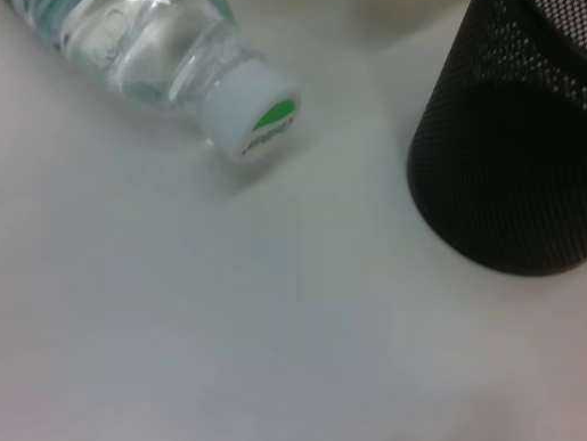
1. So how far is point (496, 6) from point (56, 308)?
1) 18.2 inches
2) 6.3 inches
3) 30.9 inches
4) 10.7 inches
2) 6.3 inches
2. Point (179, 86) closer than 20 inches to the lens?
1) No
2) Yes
2) Yes
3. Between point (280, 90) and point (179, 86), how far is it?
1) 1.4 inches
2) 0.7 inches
1) 1.4 inches
